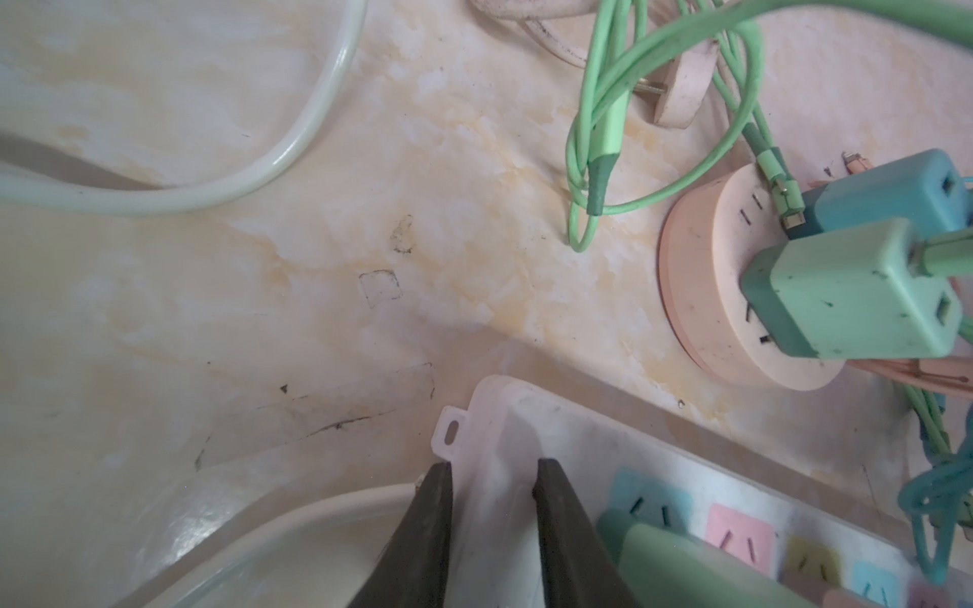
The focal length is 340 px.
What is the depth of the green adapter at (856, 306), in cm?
11.6
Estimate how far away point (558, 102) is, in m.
0.160
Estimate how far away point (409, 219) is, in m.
0.127
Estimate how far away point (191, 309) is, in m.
0.100
